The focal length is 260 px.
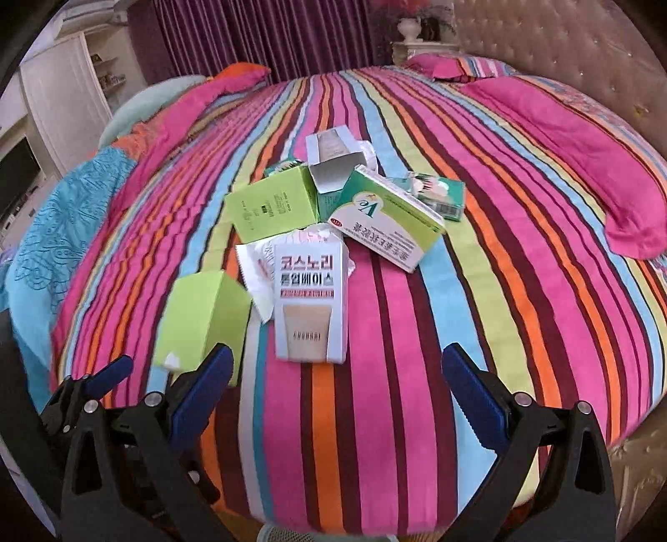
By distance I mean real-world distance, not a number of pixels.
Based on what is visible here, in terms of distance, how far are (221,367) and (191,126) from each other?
0.859m

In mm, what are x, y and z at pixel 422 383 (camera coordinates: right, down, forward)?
(58, 77, 160)

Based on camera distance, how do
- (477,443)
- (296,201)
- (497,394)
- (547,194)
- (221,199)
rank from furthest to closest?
1. (221,199)
2. (547,194)
3. (296,201)
4. (477,443)
5. (497,394)

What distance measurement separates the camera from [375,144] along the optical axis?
38.0cm

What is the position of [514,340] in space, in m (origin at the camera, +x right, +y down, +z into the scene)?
(0.139, 0.053, 0.162)

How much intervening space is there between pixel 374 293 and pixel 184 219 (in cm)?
32.7

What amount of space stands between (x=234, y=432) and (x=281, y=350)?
82 millimetres

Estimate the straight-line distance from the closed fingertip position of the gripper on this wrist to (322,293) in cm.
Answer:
4.2

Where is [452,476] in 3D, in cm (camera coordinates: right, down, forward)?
(7.6, 13.7, 11.8)

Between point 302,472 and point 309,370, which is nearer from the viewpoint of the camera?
point 302,472

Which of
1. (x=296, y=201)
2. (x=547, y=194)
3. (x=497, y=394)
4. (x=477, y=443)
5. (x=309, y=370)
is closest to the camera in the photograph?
(x=497, y=394)

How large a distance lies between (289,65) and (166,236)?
8.629ft

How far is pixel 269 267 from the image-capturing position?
214mm

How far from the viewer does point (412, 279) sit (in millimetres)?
215

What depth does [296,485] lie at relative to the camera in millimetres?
131

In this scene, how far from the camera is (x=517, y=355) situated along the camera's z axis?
6.08 inches

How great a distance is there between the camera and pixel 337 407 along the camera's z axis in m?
0.160

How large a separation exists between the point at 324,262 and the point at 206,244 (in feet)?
0.692

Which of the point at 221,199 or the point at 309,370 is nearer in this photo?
the point at 309,370

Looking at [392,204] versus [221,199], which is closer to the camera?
[392,204]

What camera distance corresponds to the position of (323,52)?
6.087 feet

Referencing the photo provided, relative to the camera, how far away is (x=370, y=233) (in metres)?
0.202

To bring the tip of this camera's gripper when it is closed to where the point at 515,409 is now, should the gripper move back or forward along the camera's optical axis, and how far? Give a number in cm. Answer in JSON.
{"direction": "back", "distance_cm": 7.0}

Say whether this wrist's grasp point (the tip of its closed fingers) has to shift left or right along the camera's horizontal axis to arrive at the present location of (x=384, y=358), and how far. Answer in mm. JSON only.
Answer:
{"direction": "right", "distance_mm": 32}

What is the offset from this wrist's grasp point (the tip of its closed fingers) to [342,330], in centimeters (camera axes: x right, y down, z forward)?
(0.1, 0.0, 3.2)

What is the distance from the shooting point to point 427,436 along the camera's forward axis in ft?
0.450

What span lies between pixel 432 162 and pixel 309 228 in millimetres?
225
